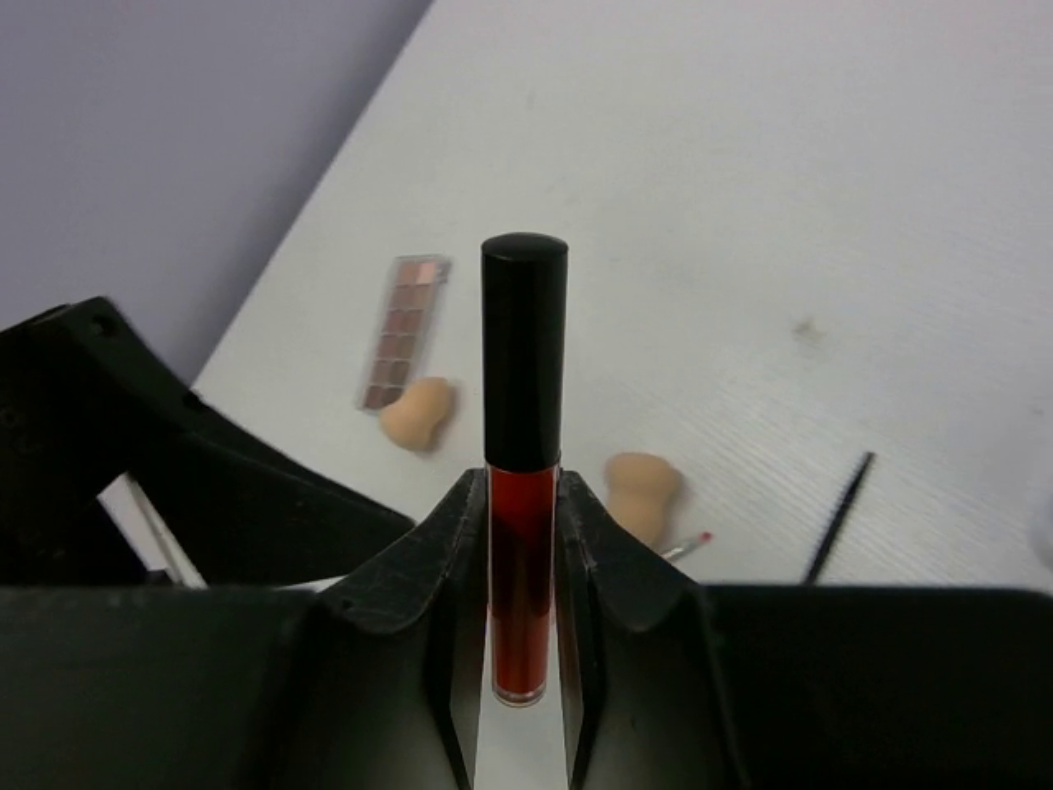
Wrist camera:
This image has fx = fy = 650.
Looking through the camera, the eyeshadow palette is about 20.2 inches away.
